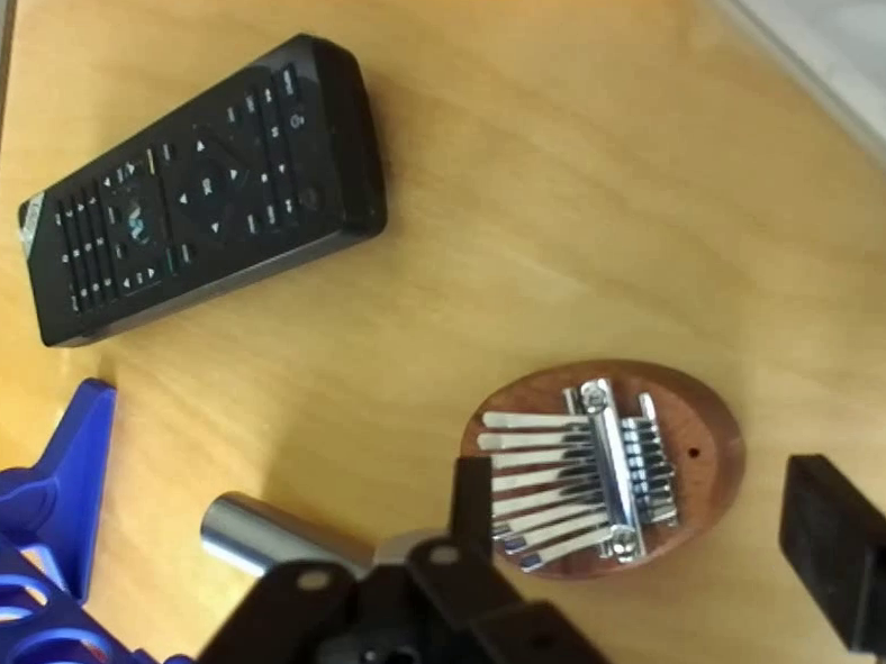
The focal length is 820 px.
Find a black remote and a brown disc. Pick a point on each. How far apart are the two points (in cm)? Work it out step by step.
Black remote: pixel (240, 190), depth ≈ 23.8 cm
Brown disc: pixel (704, 446), depth ≈ 18.6 cm
Offset in the image plane ≈ 14.0 cm
Depth offset = 23.8 - 18.6 = 5.2 cm
Distance = sqrt(offset in the image plane^2 + depth offset^2) = sqrt(14.0^2 + 5.2^2) = 14.9 cm
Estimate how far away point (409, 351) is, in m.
0.248
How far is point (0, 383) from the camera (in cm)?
38.3
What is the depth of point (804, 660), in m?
0.192
